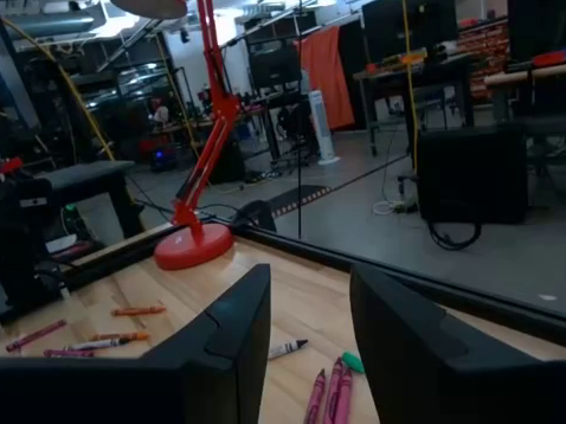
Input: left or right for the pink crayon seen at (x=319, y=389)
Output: right
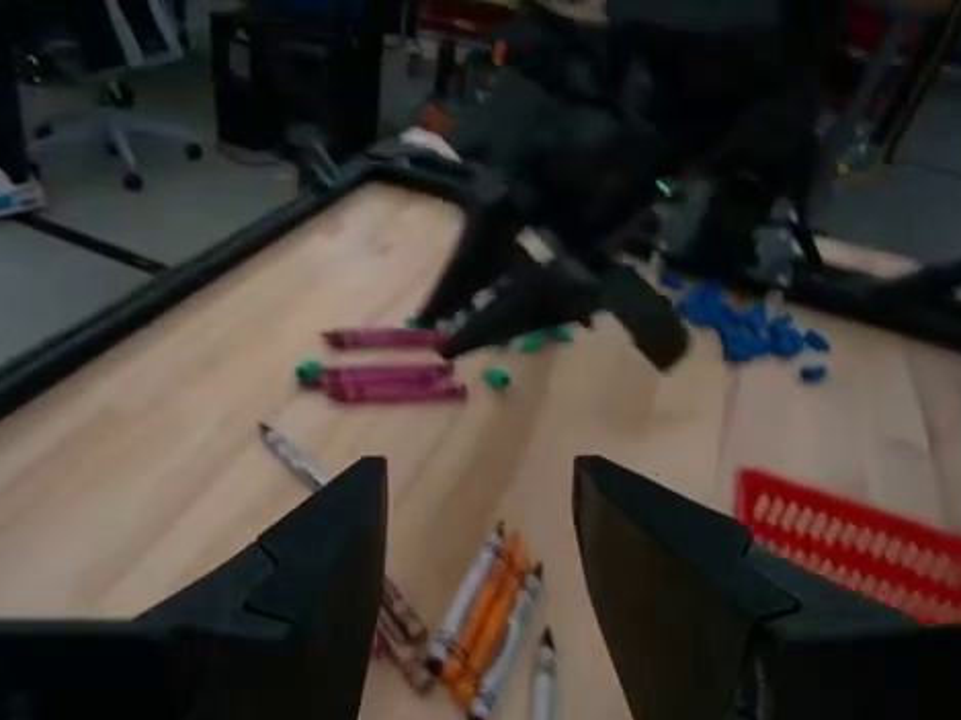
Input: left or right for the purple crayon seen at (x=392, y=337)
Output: left
